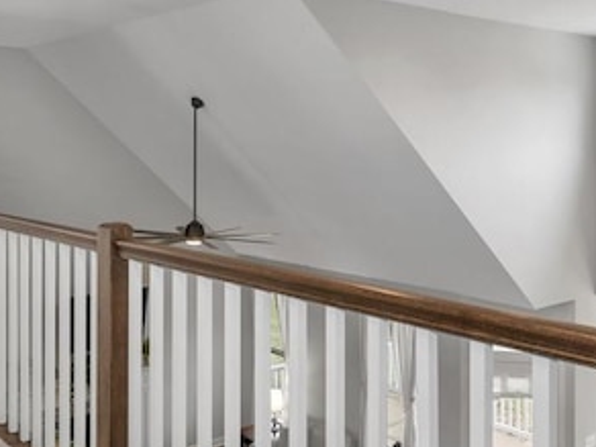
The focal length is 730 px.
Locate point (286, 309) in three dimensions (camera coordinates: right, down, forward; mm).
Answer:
(-31, 196, 1746)

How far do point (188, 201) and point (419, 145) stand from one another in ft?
12.9

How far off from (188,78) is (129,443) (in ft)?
14.9

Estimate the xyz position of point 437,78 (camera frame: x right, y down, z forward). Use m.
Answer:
(1.07, -1.13, 5.72)

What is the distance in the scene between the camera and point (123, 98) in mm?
7419

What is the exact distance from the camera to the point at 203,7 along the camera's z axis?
17.5ft

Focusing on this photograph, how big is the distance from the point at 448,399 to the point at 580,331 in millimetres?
6504

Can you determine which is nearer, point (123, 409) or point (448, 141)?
point (123, 409)

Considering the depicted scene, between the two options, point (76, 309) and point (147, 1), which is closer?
point (76, 309)

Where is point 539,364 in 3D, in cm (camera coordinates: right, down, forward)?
(40, 23, 132)

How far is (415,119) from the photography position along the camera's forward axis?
219 inches

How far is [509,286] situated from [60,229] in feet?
17.1

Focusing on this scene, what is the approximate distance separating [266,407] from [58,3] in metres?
4.45

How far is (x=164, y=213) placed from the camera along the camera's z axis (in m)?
8.80

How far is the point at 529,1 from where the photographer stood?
5.39 m

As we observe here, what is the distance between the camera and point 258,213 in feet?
26.6

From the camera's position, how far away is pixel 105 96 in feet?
24.9

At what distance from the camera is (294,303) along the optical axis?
1.73 m

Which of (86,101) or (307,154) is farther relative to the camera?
(86,101)

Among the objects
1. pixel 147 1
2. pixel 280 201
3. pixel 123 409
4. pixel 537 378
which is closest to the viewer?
pixel 537 378

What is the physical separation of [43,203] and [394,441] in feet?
16.1

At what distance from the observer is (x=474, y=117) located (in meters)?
6.11

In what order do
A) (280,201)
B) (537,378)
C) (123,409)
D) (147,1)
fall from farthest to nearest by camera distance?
(280,201) > (147,1) > (123,409) > (537,378)
